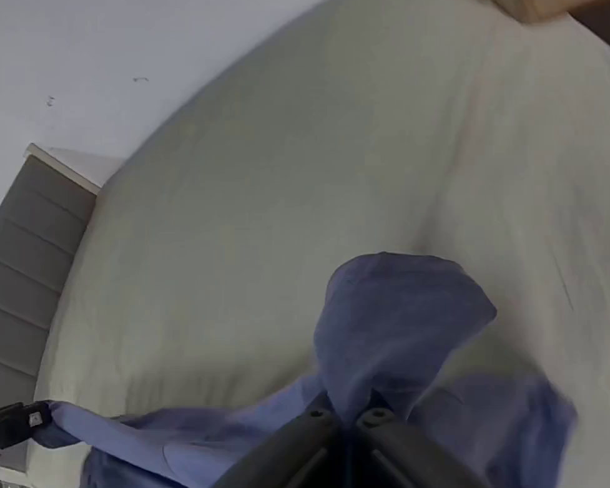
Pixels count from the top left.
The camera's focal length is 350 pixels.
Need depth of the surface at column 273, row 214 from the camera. roughly 445 millimeters
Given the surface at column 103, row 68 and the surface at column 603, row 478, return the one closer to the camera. the surface at column 603, row 478
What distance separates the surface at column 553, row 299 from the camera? roughly 201 millimeters
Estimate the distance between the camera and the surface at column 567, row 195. roughly 224 millimeters
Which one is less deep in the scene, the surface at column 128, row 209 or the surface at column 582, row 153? the surface at column 582, row 153
